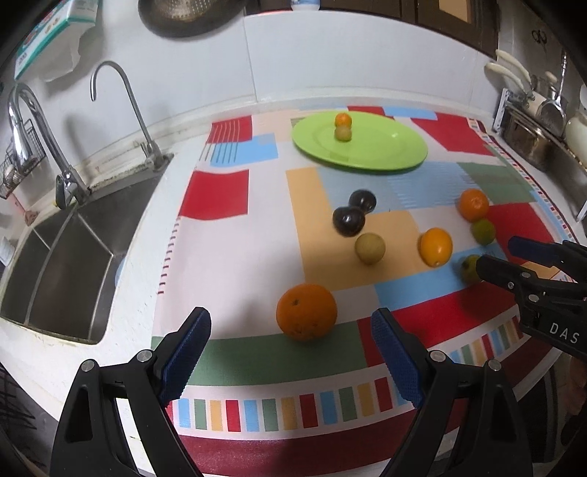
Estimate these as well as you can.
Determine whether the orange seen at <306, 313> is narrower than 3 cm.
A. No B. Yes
A.
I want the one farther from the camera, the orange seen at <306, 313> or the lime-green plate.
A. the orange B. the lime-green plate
B.
